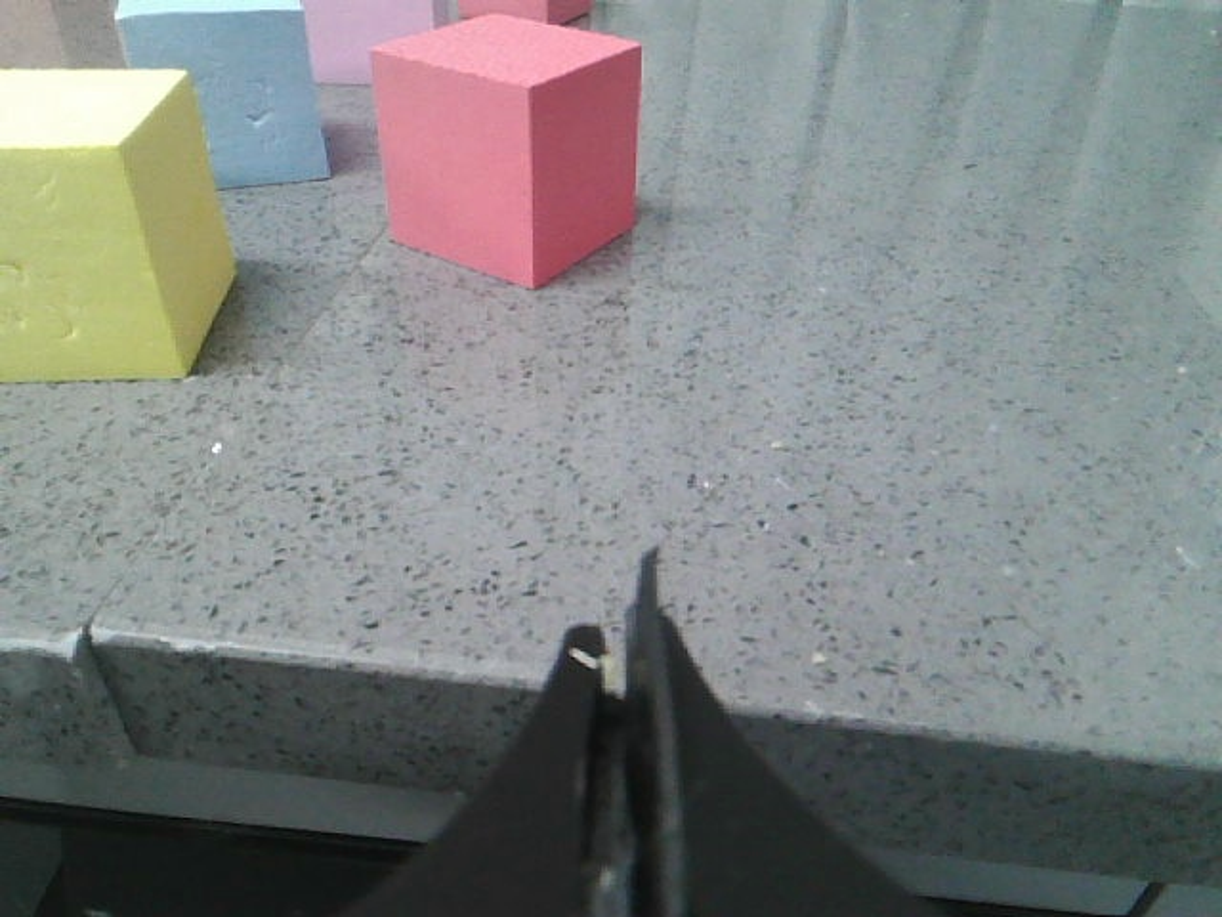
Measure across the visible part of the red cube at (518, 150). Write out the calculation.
Actual span ≈ 8.2 cm
Opposite edges: (380, 145), (634, 156)
Span in pixels = √((634 − 380)² + (156 − 145)²) = 254 px
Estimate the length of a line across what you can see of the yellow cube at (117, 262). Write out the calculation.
Actual span ≈ 8.1 cm
Opposite edges: (117, 71), (117, 377)
Span in pixels = 377 − 71 = 306 px
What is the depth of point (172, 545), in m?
0.197
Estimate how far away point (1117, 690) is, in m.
0.173
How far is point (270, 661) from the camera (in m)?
0.176
